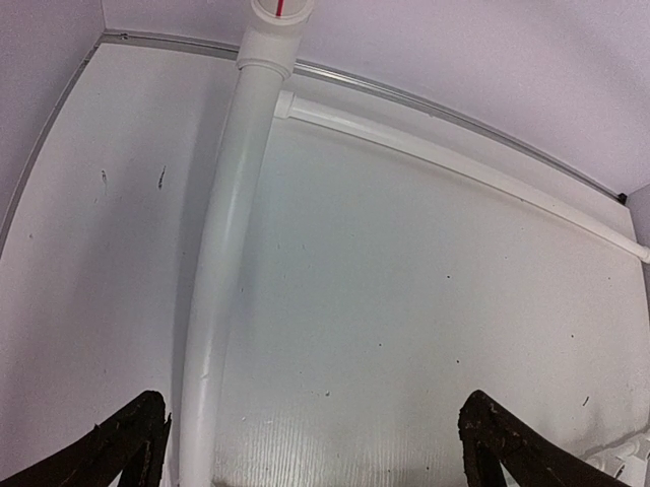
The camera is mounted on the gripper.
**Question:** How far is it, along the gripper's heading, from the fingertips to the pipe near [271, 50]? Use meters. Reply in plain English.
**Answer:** Looking down the gripper's axis, the fingertips are behind the pipe near [271, 50] by 0.130 m.

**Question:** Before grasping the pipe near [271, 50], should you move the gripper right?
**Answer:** No.

